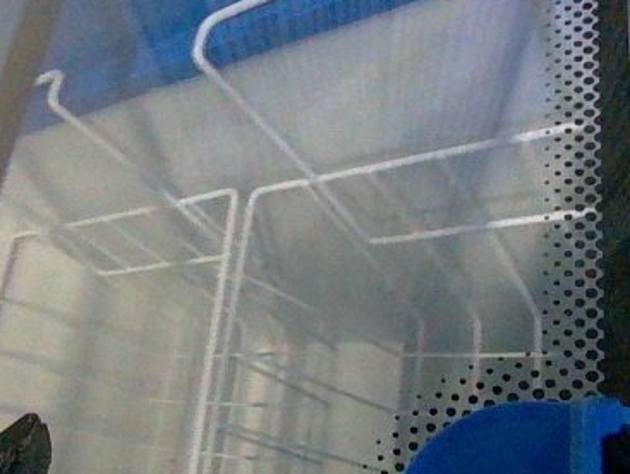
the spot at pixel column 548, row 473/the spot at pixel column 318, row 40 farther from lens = the spot at pixel column 318, row 40
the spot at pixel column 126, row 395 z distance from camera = 54.0 centimeters
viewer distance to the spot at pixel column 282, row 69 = 30.2 centimeters
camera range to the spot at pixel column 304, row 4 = 27.0 centimeters
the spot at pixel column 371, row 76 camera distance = 29.6 centimeters
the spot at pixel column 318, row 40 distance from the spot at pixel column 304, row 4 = 1.8 centimeters
